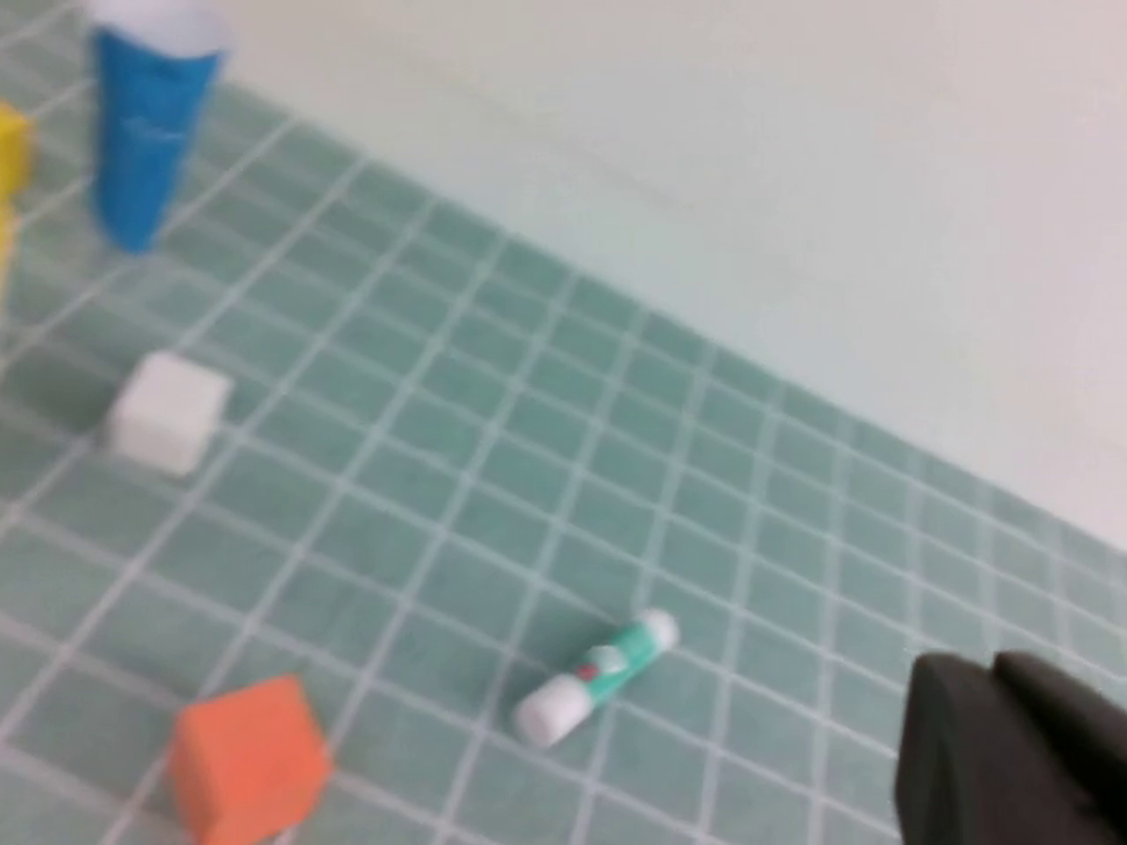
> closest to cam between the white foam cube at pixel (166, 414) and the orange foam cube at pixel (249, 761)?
orange foam cube
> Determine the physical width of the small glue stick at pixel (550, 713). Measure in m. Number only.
0.020
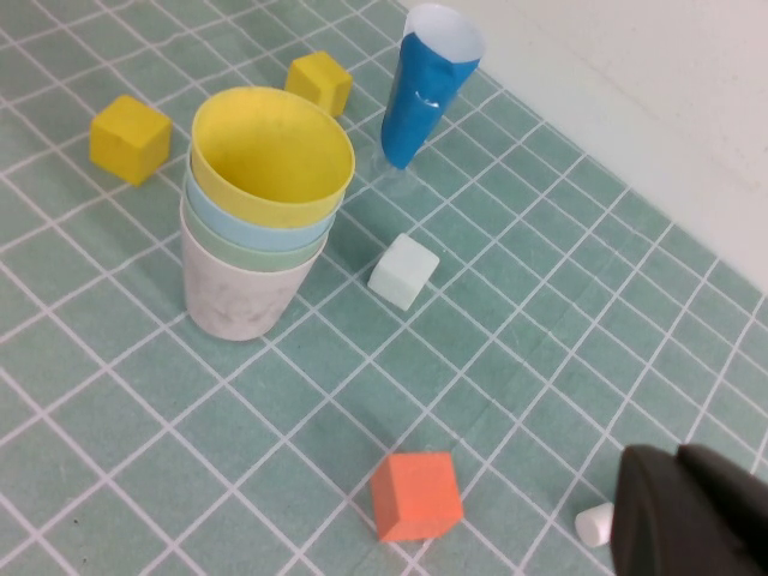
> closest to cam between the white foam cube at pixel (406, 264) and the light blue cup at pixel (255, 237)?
light blue cup
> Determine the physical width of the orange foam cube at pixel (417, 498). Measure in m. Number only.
0.048
